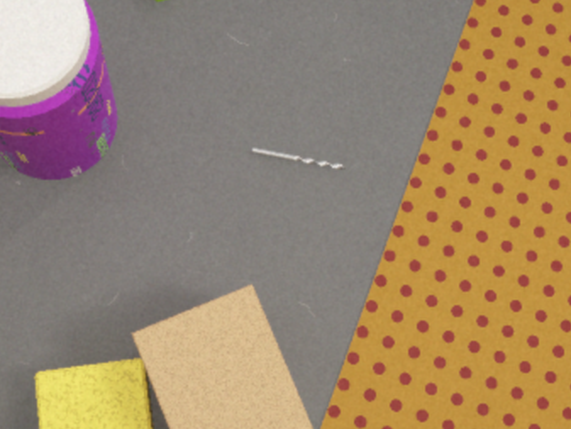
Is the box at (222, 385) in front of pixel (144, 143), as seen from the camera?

yes

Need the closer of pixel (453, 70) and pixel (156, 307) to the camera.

pixel (156, 307)

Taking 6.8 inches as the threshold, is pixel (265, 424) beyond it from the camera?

yes

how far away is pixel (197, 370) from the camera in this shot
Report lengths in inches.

16.5 inches

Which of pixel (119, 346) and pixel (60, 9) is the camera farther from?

pixel (119, 346)

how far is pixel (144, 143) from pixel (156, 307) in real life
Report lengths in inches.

4.4 inches

